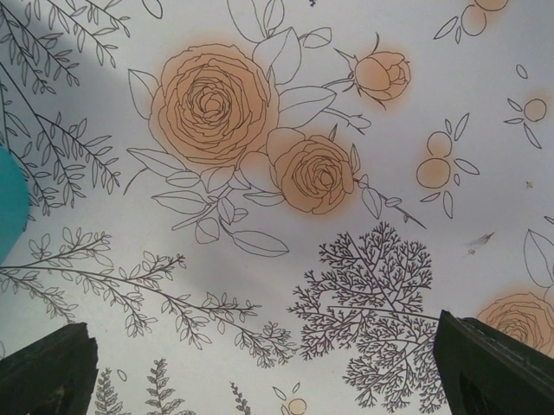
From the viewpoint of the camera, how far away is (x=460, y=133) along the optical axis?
0.132 metres

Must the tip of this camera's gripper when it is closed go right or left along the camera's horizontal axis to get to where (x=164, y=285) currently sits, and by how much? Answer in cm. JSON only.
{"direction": "left", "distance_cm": 3.9}

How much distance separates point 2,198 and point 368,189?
0.115 metres

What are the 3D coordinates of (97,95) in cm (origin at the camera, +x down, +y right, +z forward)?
(-3.6, -5.7, 11.6)

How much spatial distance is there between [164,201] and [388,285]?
8.7 centimetres

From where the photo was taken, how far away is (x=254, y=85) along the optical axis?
0.398 ft

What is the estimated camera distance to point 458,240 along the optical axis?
5.49 inches

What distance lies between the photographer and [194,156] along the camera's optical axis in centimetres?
12.3

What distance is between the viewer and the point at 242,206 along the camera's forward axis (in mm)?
128

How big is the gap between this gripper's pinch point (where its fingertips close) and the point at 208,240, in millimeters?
47

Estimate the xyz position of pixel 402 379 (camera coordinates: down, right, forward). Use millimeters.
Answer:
(68, 49, 147)

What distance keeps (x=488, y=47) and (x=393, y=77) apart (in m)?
0.035

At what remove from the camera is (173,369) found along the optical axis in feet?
0.445

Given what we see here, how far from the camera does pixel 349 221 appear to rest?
13.3 centimetres

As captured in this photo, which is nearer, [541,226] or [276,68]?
[276,68]

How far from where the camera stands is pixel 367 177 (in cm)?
13.1

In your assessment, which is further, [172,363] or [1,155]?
[172,363]

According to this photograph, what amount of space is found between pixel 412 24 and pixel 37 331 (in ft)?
0.544

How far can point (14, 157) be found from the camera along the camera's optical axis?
11.6 centimetres

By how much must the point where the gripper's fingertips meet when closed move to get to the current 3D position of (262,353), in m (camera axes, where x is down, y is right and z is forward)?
(0.020, -0.004, 0.043)

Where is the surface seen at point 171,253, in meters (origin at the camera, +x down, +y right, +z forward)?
(0.016, -0.037, 0.128)

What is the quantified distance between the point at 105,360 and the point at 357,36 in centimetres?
14.3

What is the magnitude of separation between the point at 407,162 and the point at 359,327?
0.209 ft

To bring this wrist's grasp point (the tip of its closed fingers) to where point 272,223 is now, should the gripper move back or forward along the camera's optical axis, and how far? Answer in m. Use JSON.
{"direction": "forward", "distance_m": 0.035}

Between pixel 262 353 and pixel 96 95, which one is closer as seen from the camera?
pixel 96 95
